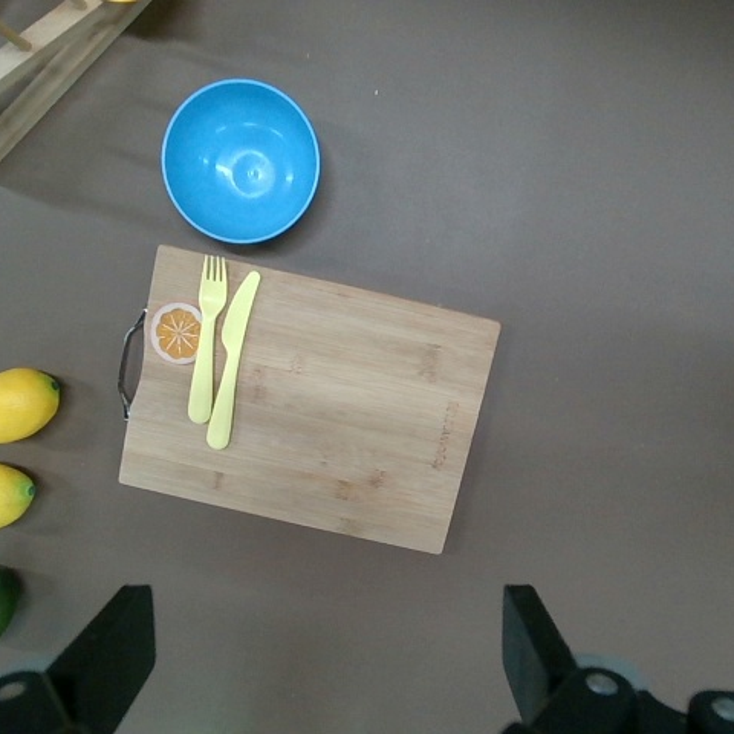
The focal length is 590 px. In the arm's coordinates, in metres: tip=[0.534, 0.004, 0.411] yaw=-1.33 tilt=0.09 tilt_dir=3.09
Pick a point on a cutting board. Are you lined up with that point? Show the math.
Cutting board: at (360, 389)
Going straight down, the gripper lands at: (367, 364)
Gap right in the picture ≈ -0.007 m
Gap up in the picture ≈ -0.024 m
Picture right, in the arm's axes = (cos(yaw), sin(yaw)) = (cos(-1.33), sin(-1.33)) = (0.238, -0.971)
Picture up, in the arm's axes = (-sin(yaw), cos(yaw)) = (0.971, 0.238)
Move = gap right × picture right + gap up × picture up = -0.007 × (0.238, -0.971) + (-0.024) × (0.971, 0.238) = (-0.025, 0.001) m
Target = tip + move = (0.534, 0.004) + (-0.025, 0.001) = (0.509, 0.005) m
Distance to move = √((-0.025)² + 0.001²) = 0.025 m
Lined up (within 0.02 m)? 0.025 ≥ 0.02, so no
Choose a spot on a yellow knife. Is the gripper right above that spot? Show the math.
Yellow knife: at (234, 324)
Going straight down, the gripper lands at: (367, 364)
Gap right in the picture ≈ -0.122 m
Gap up in the picture ≈ 0.040 m
Picture right, in the arm's axes = (cos(yaw), sin(yaw)) = (cos(-1.33), sin(-1.33)) = (0.238, -0.971)
Picture up, in the arm's axes = (-sin(yaw), cos(yaw)) = (0.971, 0.238)
Move = gap right × picture right + gap up × picture up = -0.122 × (0.238, -0.971) + 0.040 × (0.971, 0.238) = (0.010, 0.128) m
Target = tip + move = (0.534, 0.004) + (0.010, 0.128) = (0.544, 0.132) m
Distance to move = √(0.010² + 0.128²) = 0.128 m
Lined up (within 0.02 m)? 0.128 ≥ 0.02, so no
